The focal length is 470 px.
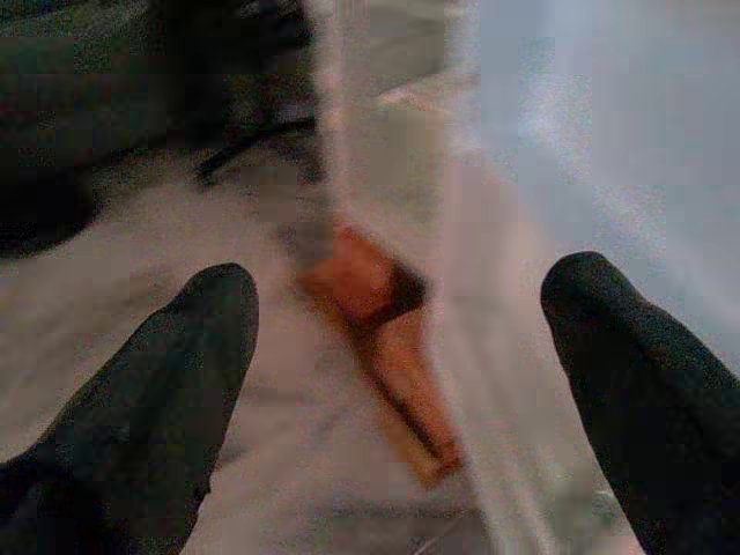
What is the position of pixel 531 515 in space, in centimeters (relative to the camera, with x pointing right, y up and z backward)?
(15.0, -22.3, -42.6)

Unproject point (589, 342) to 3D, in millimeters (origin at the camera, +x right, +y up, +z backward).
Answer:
(40, -13, -84)

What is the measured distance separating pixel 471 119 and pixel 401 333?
0.463 metres

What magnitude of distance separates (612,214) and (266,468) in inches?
29.37

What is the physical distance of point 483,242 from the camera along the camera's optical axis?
20.34 inches

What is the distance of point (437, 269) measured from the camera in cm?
54.9

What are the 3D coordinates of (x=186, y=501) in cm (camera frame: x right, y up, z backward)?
(-2.7, -3.4, -6.9)

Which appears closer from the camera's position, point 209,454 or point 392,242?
point 209,454

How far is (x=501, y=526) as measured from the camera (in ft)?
1.581

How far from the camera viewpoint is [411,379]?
81.2 centimetres

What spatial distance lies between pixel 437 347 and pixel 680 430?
1.879 feet

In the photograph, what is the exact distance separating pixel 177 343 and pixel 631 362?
0.069 meters

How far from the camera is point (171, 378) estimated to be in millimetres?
65

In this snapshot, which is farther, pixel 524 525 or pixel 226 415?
pixel 524 525

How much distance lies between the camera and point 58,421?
60 millimetres

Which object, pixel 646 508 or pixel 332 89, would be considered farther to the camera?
pixel 332 89

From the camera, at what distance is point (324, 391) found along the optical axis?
0.939 metres

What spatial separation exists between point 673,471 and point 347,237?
3.322 ft

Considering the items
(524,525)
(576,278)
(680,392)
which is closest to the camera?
(680,392)

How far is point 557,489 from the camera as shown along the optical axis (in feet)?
1.431

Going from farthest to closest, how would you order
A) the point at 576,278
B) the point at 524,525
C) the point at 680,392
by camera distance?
the point at 524,525
the point at 576,278
the point at 680,392

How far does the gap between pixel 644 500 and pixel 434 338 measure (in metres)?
0.568

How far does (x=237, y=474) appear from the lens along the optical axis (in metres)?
0.842
